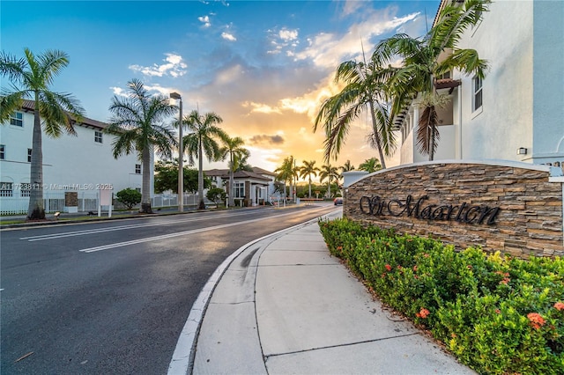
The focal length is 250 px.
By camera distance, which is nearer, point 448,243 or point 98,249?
point 448,243

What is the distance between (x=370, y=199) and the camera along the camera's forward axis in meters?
7.38

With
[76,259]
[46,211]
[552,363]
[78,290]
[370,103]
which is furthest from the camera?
[46,211]

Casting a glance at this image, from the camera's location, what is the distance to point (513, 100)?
23.1ft

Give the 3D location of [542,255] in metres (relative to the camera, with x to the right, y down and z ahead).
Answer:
(4.34, 1.14, 4.12)

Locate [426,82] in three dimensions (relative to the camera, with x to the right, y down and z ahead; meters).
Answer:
(4.33, -3.16, 7.43)

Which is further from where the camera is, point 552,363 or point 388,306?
point 388,306

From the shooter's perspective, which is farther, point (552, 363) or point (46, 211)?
point (46, 211)

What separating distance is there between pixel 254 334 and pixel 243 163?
35.0 metres

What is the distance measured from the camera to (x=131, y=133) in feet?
70.2

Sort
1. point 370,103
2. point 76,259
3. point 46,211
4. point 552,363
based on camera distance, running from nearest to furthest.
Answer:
point 552,363, point 76,259, point 370,103, point 46,211

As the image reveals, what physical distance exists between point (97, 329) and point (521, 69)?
35.7 ft

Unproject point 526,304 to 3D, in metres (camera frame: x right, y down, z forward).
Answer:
(2.21, 1.06, 2.24)

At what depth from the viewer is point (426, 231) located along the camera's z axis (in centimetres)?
588

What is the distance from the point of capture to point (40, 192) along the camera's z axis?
15.1 metres

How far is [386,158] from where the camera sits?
11320 mm

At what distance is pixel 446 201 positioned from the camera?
5.54 metres

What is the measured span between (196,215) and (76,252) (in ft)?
46.5

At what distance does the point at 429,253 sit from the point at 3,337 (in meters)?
5.92

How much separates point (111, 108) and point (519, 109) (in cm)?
2532

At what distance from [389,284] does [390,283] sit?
1.2 inches

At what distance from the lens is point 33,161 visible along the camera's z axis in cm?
1495

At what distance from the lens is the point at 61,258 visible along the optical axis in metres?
6.73
